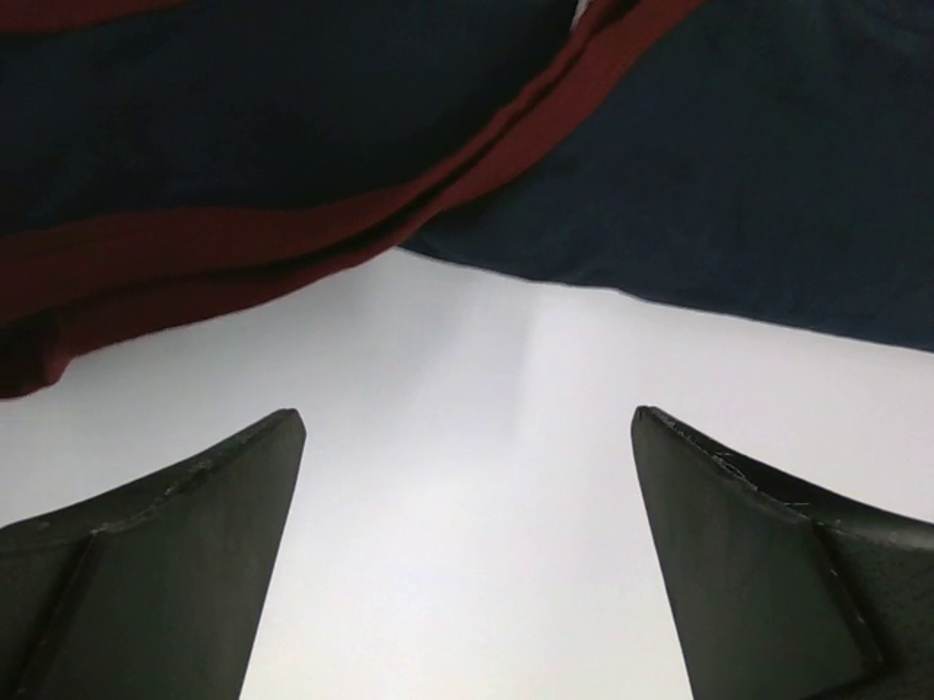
my fingertips and the navy cloth at (750, 178), less than 30 cm apart?
Yes.
